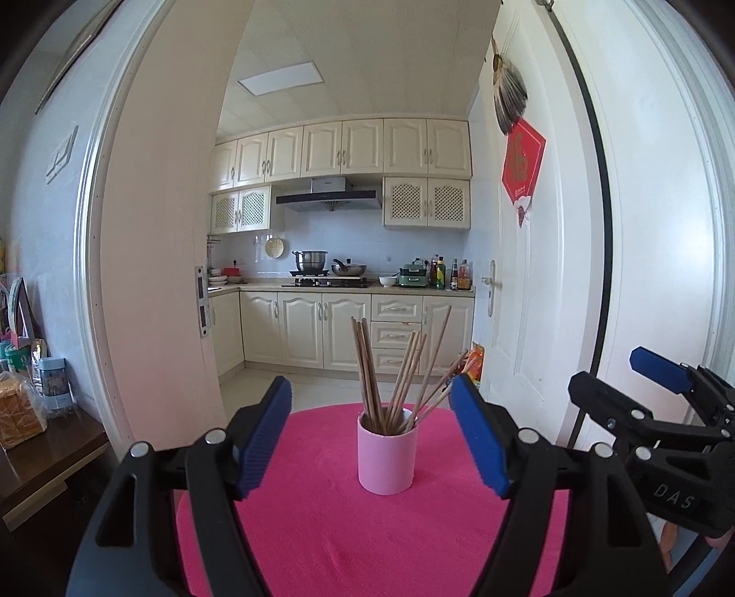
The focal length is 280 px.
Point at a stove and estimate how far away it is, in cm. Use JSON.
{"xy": [302, 280], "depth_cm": 251.1}
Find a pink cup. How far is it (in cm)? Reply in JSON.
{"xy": [386, 459], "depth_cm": 32.2}
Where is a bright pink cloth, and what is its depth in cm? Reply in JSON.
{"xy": [320, 535], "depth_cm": 25.3}
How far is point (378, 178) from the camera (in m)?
2.36
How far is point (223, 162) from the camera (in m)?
2.42
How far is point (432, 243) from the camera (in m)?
2.58
